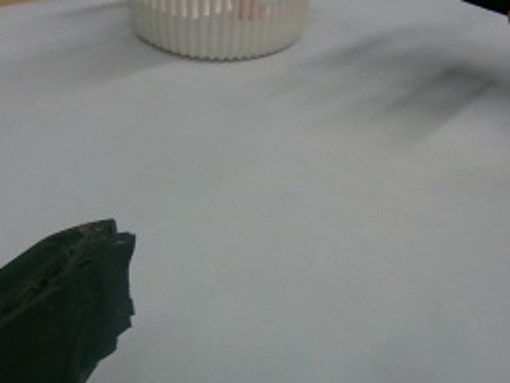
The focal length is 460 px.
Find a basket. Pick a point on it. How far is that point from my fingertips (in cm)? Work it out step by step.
Where the fingertips would meet: at (346, 253), depth ~ 11.4 cm
Basket: at (219, 9), depth ~ 31.8 cm
Ahead = object depth - fingertip depth = 31.8 - 11.4 = 20.4 cm
Right of the fingertips ~ -7.1 cm
Down from the fingertips ~ -15.6 cm
Distance = sqrt(ahead**2 + right**2 + down**2) = sqrt(20.4**2 + (-7.1)**2 + (-15.6)**2) = 26.6 cm
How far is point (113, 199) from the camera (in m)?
0.223
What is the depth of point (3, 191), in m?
0.215
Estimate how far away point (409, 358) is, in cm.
18.1
